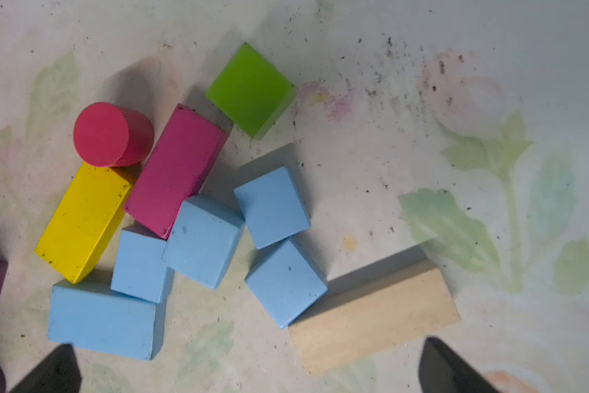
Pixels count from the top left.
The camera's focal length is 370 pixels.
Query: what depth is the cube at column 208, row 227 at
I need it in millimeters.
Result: 170
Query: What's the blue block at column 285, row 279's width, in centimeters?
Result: 3.1
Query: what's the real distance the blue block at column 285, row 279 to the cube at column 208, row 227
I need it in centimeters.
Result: 4.5
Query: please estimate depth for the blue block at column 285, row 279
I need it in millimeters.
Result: 178
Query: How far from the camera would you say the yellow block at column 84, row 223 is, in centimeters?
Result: 19.6
